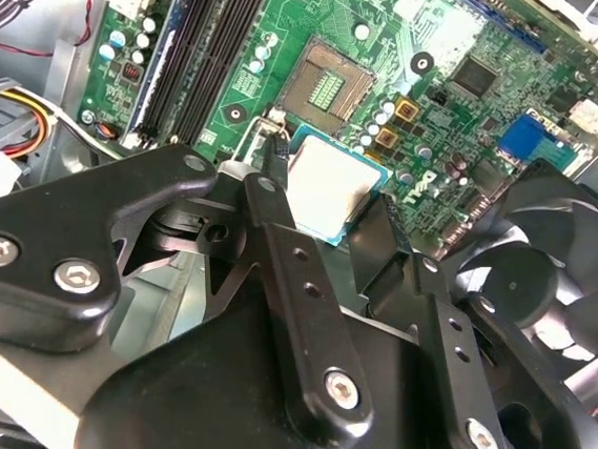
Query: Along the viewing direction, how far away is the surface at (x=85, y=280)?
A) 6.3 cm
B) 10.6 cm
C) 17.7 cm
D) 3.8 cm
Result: A
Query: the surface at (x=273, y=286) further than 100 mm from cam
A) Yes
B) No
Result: B
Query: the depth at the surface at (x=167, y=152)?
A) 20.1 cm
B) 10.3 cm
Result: B
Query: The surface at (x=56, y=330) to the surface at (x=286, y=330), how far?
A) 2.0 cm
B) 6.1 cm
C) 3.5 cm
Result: C
